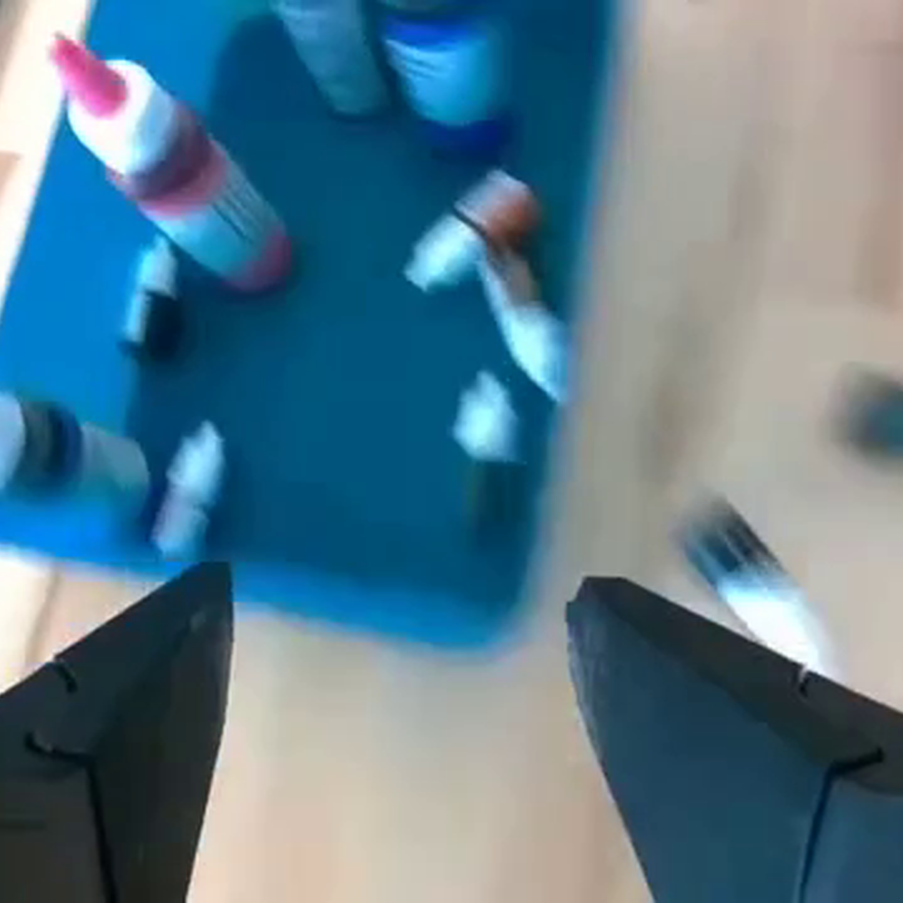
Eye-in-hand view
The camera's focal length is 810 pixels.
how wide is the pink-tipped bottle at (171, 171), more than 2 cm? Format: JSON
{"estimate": true}
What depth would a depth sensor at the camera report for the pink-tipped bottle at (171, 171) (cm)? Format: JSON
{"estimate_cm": 26.0}
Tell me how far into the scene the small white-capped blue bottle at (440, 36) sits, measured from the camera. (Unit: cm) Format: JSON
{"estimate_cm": 25.8}
